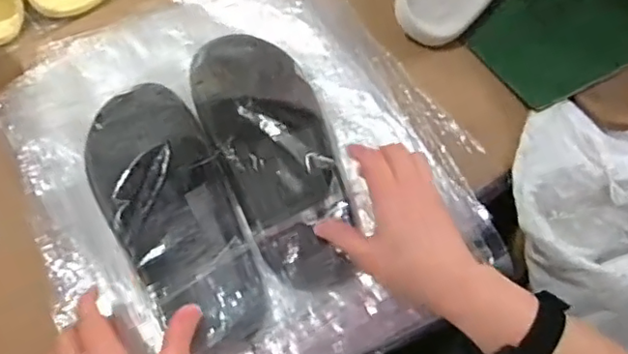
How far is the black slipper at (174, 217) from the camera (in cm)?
49.2
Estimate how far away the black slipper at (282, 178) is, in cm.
52.8
